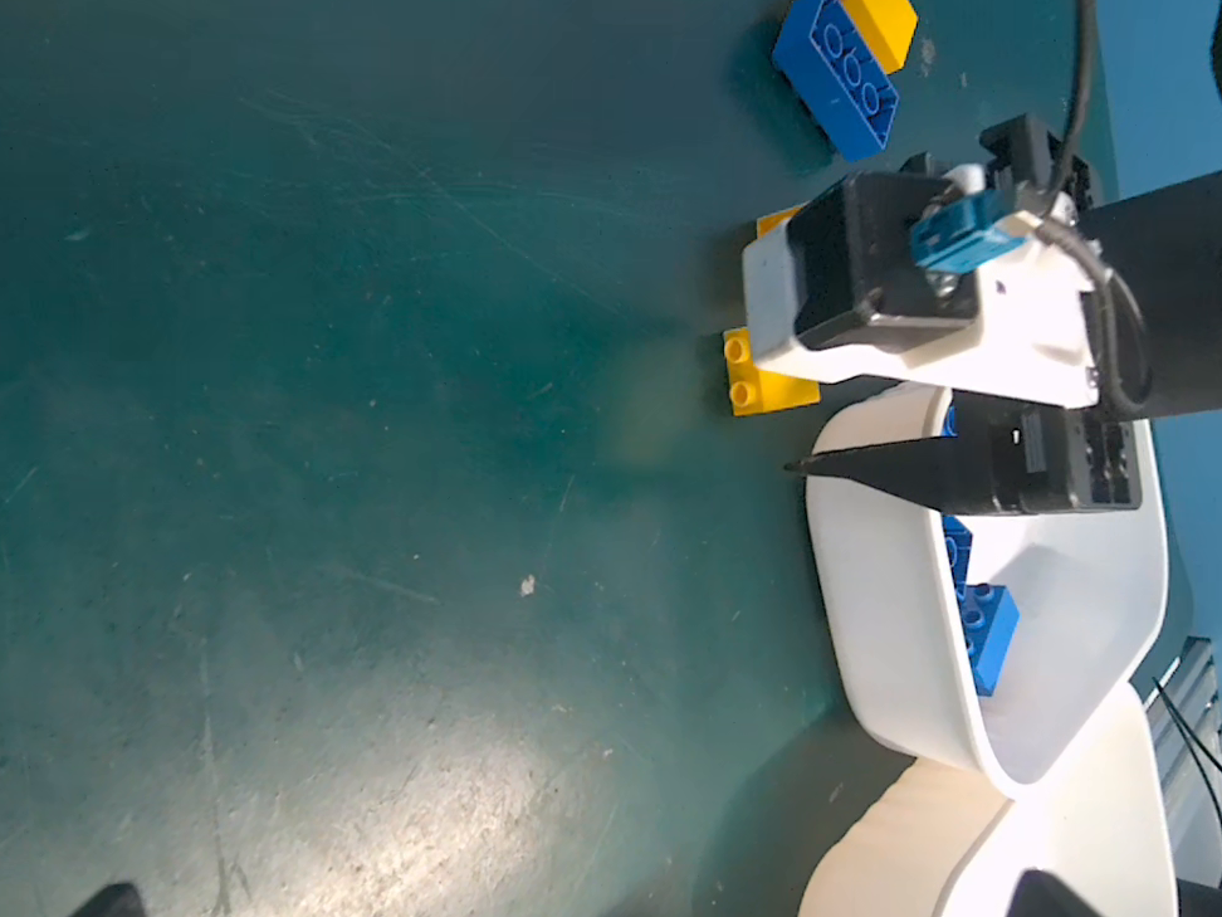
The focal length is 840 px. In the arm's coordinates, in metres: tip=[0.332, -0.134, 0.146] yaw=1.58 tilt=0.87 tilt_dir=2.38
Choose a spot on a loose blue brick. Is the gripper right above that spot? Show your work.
Loose blue brick: at (839, 74)
Spot straight below the gripper: (196, 710)
Error right in the picture ≈ 0.239 m
Error up in the picture ≈ 0.213 m
Picture right, in the arm's axes = (cos(yaw), sin(yaw)) = (cos(1.58), sin(1.58)) = (-0.009, 1.000)
Picture up, in the arm's axes = (-sin(yaw), cos(yaw)) = (-1.000, -0.009)
Move = error right × picture right + error up × picture up = 0.239 × (-0.009, 1.000) + 0.213 × (-1.000, -0.009) = (-0.215, 0.237) m
Target = tip + move = (0.332, -0.134) + (-0.215, 0.237) = (0.117, 0.103) m
Length of the move = √((-0.215)² + 0.237²) = 0.320 m
Lined up (within 0.02 m)? 0.320 ≥ 0.02, so no
